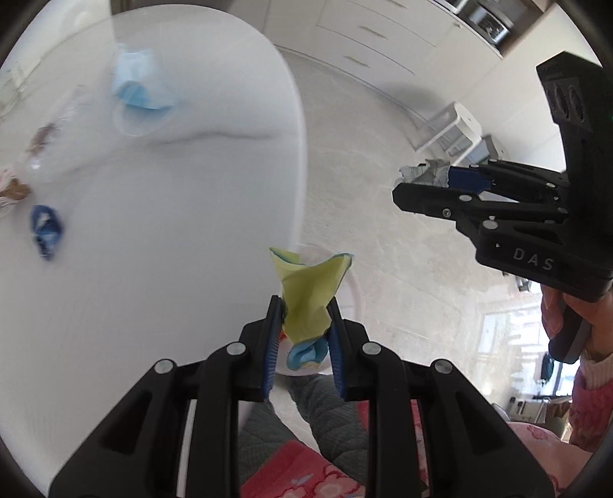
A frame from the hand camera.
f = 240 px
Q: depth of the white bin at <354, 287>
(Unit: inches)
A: 18.1 in
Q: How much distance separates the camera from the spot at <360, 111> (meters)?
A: 1.377 m
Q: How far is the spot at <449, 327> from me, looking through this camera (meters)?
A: 1.141 m
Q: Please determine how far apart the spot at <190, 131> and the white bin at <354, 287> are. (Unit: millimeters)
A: 393 mm
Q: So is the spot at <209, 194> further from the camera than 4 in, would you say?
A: yes
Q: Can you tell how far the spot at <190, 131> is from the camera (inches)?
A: 8.3 in
